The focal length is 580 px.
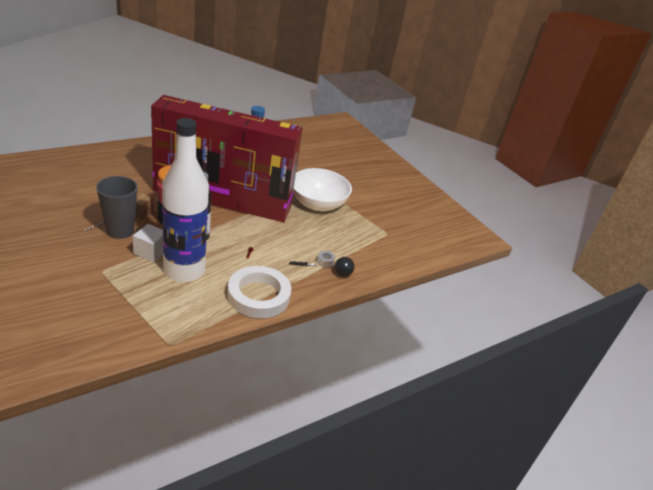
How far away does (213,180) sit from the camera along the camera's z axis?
123.0 centimetres

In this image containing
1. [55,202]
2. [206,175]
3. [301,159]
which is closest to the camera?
[206,175]

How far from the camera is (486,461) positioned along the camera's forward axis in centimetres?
119.7

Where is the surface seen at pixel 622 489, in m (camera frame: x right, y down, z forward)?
(0.914, 0.755, 1.806)

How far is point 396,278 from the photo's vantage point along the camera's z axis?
1176 mm

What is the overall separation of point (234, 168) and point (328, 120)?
1.866 ft

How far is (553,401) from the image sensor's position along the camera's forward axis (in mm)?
1196

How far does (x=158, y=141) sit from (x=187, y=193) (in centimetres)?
30.2

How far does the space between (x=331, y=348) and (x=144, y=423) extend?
67.7 cm

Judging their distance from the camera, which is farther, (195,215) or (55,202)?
(55,202)

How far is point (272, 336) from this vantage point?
2077mm

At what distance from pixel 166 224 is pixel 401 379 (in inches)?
49.23

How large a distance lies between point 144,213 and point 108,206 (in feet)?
0.396

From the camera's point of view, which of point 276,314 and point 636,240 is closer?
point 276,314

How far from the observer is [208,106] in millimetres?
1190

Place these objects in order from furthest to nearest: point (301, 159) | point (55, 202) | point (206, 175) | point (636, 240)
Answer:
1. point (636, 240)
2. point (301, 159)
3. point (55, 202)
4. point (206, 175)

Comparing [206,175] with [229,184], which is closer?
[206,175]

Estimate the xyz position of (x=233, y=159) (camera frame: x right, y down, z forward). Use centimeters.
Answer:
(-18.9, -17.4, 119.1)

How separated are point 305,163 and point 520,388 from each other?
0.752 meters

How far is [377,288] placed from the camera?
114.1cm

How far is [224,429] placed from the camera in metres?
1.752

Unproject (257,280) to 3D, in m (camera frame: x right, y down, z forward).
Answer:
(-0.129, 0.067, 1.095)

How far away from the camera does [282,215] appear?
1.248 m
